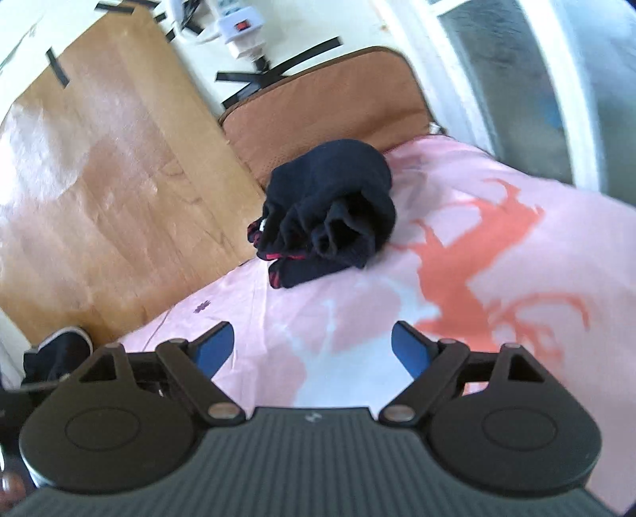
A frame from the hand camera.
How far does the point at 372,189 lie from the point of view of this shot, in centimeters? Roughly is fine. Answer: About 27 centimeters.
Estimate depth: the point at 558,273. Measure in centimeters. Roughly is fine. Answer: About 15 centimeters.
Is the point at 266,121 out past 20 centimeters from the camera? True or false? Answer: True.
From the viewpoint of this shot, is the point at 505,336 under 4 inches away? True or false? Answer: False.
